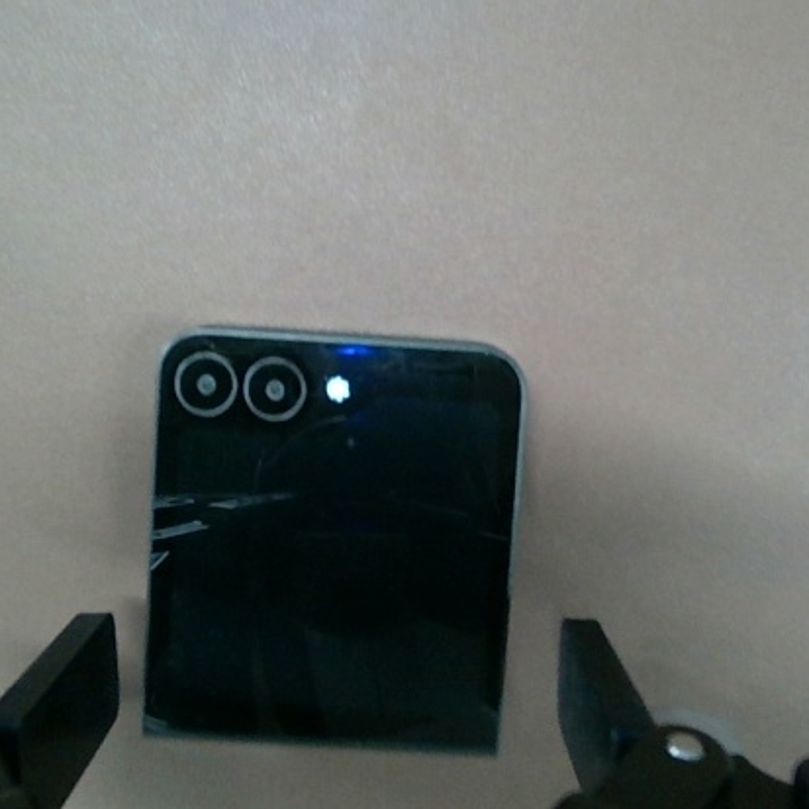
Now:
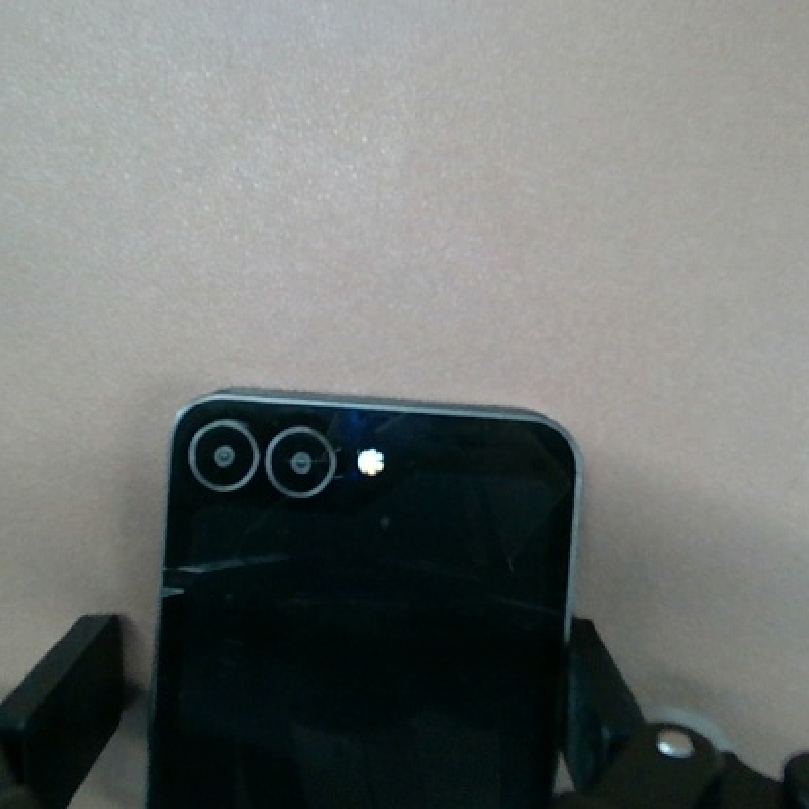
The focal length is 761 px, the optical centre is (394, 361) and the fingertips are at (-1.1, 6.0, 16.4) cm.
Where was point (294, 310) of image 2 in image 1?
[264, 253]
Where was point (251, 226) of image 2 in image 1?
[222, 175]
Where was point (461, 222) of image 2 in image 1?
[414, 167]
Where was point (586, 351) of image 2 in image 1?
[531, 284]
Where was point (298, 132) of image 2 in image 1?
[262, 87]
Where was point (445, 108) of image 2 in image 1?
[398, 62]
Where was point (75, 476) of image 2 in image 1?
[71, 409]
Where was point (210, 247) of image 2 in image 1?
[185, 196]
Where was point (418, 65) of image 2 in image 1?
[371, 22]
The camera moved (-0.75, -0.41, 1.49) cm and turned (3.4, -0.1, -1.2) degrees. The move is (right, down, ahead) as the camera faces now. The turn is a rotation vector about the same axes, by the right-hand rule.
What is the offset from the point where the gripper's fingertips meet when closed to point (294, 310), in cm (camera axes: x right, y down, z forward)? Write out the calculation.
Same point in image 1: (264, 253)
Lens distortion: small
With the camera's turn undone = (264, 253) rotated by (-3.4, 0.1, 1.2) degrees = (268, 296)
Parallax in x = 268 - 294 = -26 px
Pixels from centre = 268 - 394 = -126 px
Depth = (focal length · move right - pixels from centre · move ahead) / parallax = (761 · (-0.75) - (-126) · 1.49) / (-26) = (-570.75 - (-187.74)) / (-26) = -383.01 / (-26) = 14.7 cm
Right of the camera = (x - centre x) · depth / focal length = (294 - 394) · 14.7 / 761 = -1.9 cm
Down from the camera = (y - centre y) · depth / focal length = (310 - 361) · 14.7 / 761 = -1.0 cm
Offset = (right, down, depth) - fingertips = (-1.9, -1.0, 14.7) - (-1.1, 6.0, 16.4) = (-0.8, -7.0, -1.7) cm
Would the fingertips close on that exact spot? no
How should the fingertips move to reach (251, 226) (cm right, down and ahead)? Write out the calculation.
Same point in image 1: (222, 175)
Lens distortion: small
With the camera's turn undone = (222, 175) rotated by (-3.4, 0.1, 1.2) degrees = (229, 219)
Parallax in x = 229 - 251 = -22 px
Pixels from centre = 229 - 394 = -165 px
Depth = (focal length · move right - pixels from centre · move ahead) / parallax = (761 · (-0.75) - (-165) · 1.49) / (-22) = (-570.75 - (-245.85)) / (-22) = -324.9 / (-22) = 14.8 cm
Right of the camera = (x - centre x) · depth / focal length = (251 - 394) · 14.8 / 761 = -2.8 cm
Down from the camera = (y - centre y) · depth / focal length = (226 - 361) · 14.8 / 761 = -2.6 cm
Offset = (right, down, depth) - fingertips = (-2.8, -2.6, 14.8) - (-1.1, 6.0, 16.4) = (-1.7, -8.6, -1.6) cm
Would the fingertips close on that exact spot? no
